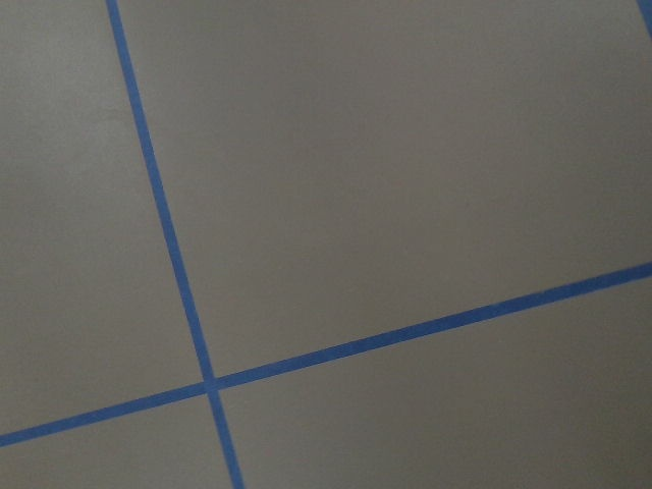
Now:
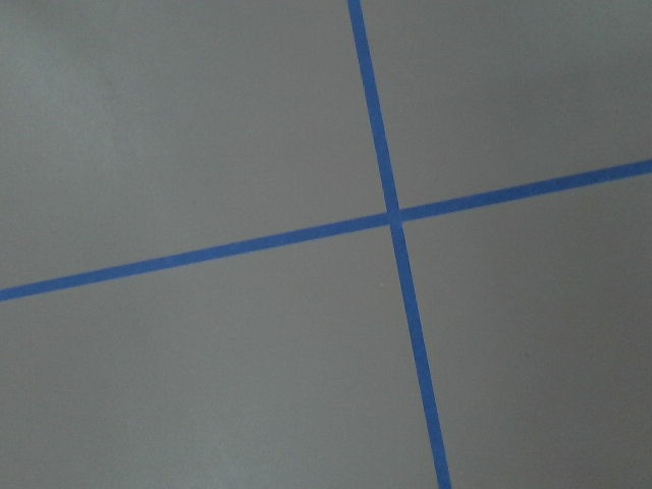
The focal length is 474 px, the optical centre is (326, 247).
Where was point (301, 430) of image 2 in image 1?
out of view
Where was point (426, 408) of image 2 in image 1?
out of view
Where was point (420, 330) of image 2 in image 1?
out of view
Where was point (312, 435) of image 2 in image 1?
out of view
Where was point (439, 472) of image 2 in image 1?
out of view
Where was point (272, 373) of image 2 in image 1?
out of view
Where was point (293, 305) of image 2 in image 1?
out of view
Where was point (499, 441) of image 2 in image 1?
out of view
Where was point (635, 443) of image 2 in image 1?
out of view
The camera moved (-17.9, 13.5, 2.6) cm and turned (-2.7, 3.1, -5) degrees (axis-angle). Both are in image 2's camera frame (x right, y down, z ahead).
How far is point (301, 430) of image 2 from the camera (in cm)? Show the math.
Same point in image 1: out of view, so can't triangulate
Depth ~ 36.8 cm
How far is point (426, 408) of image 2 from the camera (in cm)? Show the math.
Same point in image 1: out of view, so can't triangulate
Depth ~ 35.6 cm
